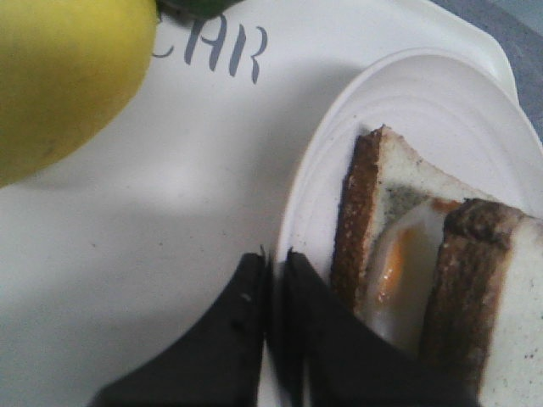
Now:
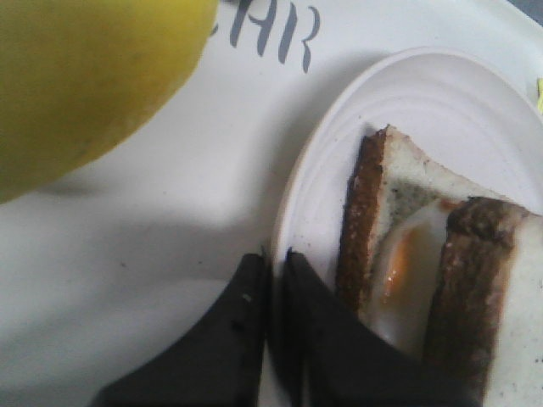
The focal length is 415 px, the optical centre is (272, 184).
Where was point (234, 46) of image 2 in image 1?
[188, 63]
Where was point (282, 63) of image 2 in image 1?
[233, 76]
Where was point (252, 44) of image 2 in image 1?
[204, 61]
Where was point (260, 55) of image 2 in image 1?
[212, 70]
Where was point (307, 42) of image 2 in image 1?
[256, 57]
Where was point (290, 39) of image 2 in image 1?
[240, 55]
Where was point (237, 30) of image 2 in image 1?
[191, 49]
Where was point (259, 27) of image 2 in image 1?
[211, 46]
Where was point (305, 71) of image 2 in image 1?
[254, 82]
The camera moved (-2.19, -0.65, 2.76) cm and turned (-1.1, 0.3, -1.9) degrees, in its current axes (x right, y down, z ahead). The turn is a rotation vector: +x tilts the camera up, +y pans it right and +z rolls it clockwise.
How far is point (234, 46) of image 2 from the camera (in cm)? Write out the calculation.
Same point in image 1: (188, 63)
Lens distortion: small
With the camera's turn undone = (188, 63) rotated by (1.1, -0.3, 1.9) degrees = (189, 51)
Shift in x = 189 - 234 = -45 px
Pixels from centre = 189 - 272 = -83 px
Depth = (focal length × move right - pixels from centre × move ahead) / shift = (415 × (-2.19) - (-83) × 2.76) / (-45) = (-908.85 - (-229.08)) / (-45) = -679.77 / (-45) = 15.1 cm
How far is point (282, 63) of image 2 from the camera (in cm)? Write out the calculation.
Same point in image 1: (233, 76)
Lens distortion: small
With the camera's turn undone = (233, 76) rotated by (1.1, -0.3, 1.9) degrees = (234, 66)
Shift in x = 234 - 282 = -48 px
Pixels from centre = 234 - 272 = -38 px
Depth = (focal length × move right - pixels from centre × move ahead) / shift = (415 × (-2.19) - (-38) × 2.76) / (-48) = (-908.85 - (-104.88)) / (-48) = -803.97 / (-48) = 16.7 cm
